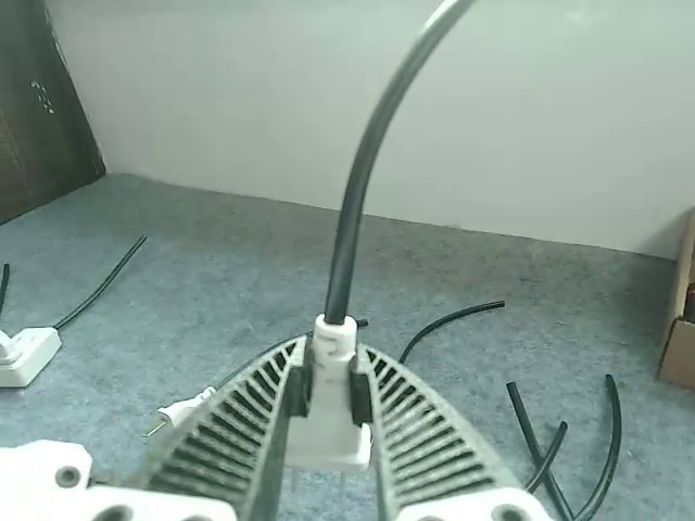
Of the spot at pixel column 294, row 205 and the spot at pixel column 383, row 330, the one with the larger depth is the spot at pixel column 294, row 205.
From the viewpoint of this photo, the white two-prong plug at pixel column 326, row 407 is 11.8 cm away.
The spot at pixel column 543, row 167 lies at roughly 42.5 cm from the camera.
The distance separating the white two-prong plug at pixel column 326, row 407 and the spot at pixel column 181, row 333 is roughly 31.0 cm.
